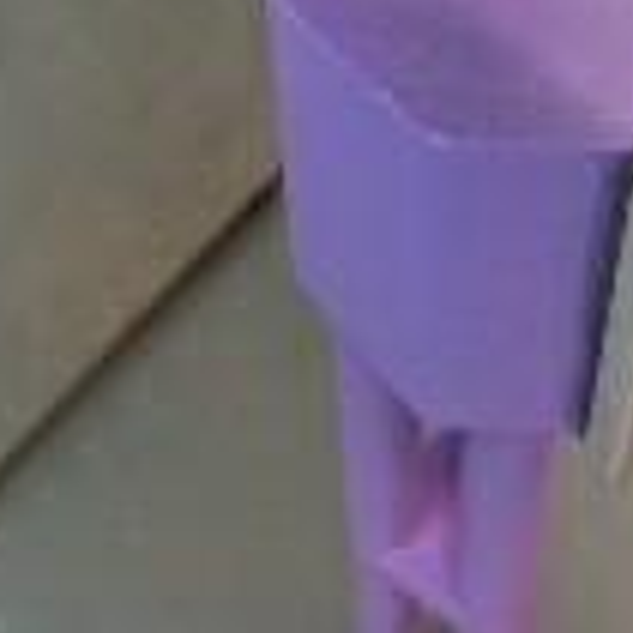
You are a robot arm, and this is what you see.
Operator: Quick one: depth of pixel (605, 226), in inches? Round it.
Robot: 6in, roughly.
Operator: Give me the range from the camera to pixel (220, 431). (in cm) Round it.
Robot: I'd estimate 30cm.
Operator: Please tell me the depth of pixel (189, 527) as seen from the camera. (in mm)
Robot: Estimated at 284mm.
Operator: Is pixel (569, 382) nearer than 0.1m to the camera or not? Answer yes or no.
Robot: No.
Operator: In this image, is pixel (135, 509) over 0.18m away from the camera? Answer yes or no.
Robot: Yes.
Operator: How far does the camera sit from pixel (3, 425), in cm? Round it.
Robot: About 30cm.
